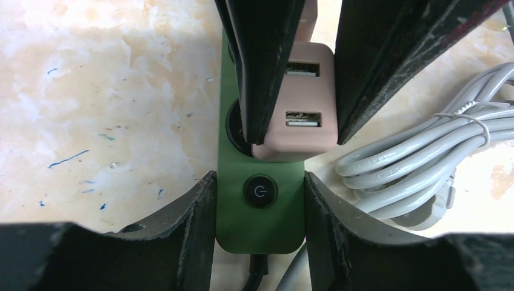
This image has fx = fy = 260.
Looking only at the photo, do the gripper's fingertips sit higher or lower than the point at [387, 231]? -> The gripper's fingertips are higher in the photo.
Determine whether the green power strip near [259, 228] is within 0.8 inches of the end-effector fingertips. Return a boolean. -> false
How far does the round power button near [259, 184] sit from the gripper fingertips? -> Estimated at 19 millimetres.
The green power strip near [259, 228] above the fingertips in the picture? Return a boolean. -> False.
